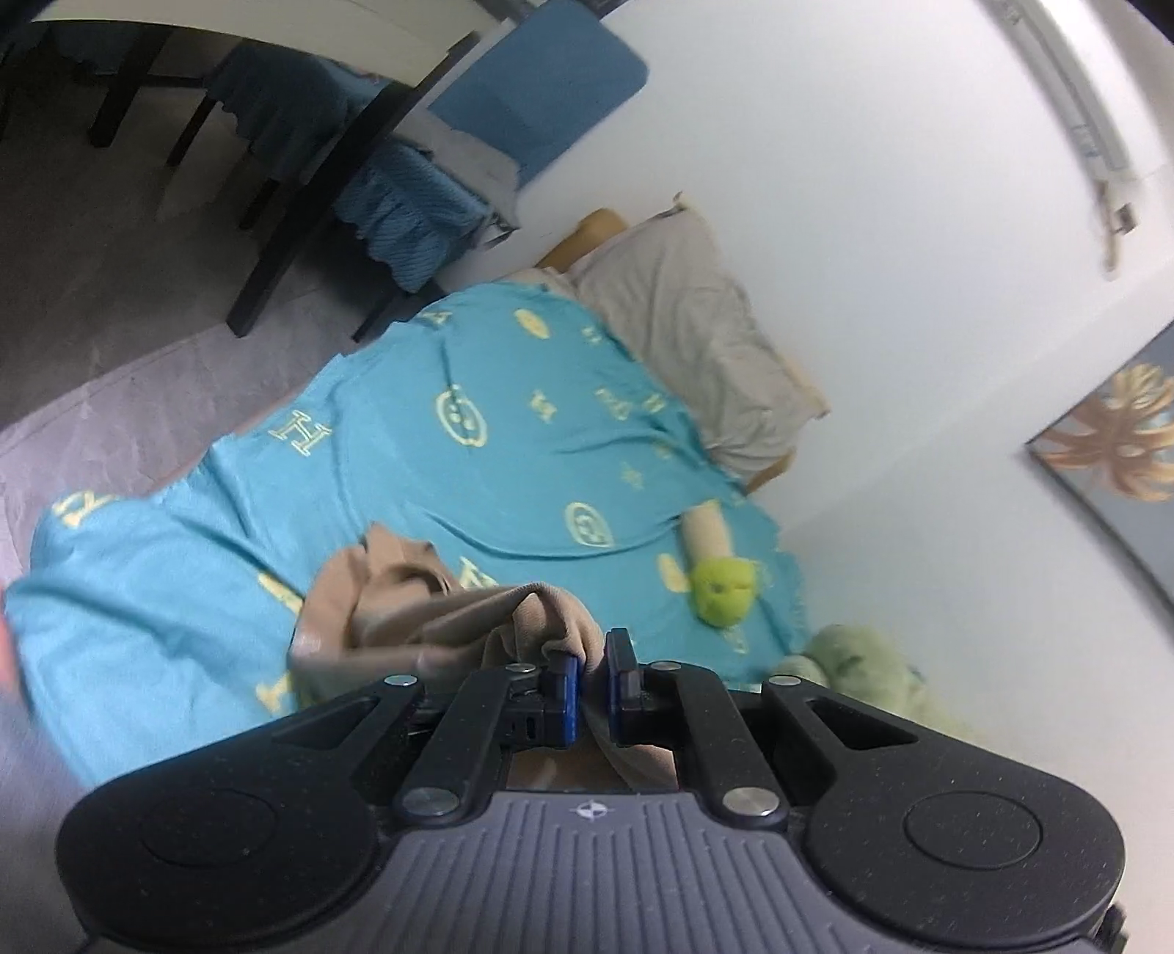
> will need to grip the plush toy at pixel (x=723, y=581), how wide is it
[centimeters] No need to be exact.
9 cm
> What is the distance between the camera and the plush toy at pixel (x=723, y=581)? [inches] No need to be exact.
32 in
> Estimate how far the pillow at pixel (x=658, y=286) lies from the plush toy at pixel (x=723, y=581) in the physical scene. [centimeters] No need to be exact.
71 cm
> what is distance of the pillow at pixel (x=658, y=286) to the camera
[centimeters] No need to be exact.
117 cm
